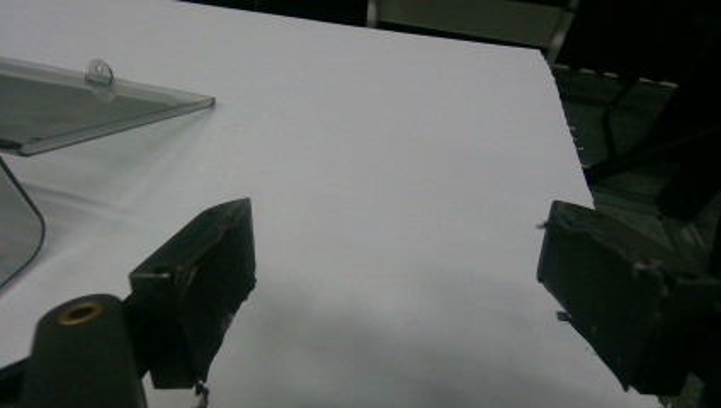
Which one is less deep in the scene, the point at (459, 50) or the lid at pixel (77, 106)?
The lid at pixel (77, 106)
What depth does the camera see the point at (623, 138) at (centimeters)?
140.9 cm
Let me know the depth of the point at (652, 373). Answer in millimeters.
65 mm
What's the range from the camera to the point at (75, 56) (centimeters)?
28.4 cm
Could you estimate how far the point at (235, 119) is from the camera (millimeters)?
236 mm
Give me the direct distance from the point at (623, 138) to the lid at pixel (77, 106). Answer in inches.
66.3 in
